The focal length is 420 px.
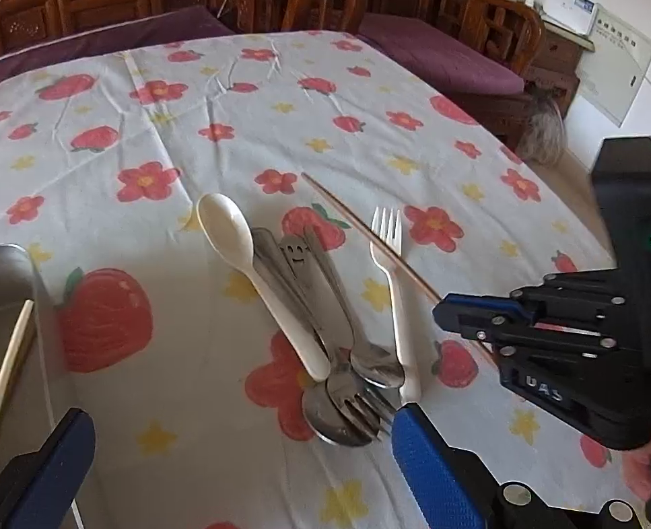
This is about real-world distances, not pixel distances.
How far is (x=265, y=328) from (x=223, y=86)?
0.340 metres

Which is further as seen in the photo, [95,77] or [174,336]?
[95,77]

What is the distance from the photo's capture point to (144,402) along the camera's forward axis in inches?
7.91

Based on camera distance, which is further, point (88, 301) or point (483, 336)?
point (88, 301)

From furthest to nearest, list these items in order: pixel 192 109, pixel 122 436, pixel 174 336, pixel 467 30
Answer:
pixel 467 30 > pixel 192 109 > pixel 174 336 > pixel 122 436

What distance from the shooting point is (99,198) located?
0.297 m

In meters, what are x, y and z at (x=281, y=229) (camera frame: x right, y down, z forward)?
(-0.032, -0.026, 0.308)

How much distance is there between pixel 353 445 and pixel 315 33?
68.0 cm

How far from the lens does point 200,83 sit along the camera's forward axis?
1.494ft

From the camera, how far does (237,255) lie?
28.2 centimetres

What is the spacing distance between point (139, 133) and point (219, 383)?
0.275m

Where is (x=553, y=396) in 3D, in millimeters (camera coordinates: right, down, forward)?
(101, 53, 153)

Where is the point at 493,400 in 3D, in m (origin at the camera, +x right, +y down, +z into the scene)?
(0.114, 0.085, 0.247)

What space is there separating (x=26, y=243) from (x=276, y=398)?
0.222m

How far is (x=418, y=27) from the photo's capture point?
3.902 ft

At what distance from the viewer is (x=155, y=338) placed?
0.229 m

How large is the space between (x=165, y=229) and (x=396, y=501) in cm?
23.9

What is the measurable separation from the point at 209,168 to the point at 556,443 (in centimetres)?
34.7

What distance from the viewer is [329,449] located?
0.679ft

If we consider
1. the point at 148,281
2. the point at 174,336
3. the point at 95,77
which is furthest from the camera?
the point at 95,77

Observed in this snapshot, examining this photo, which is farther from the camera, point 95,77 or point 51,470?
point 95,77

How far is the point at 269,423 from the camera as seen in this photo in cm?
21.0

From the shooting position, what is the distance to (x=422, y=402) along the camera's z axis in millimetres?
237
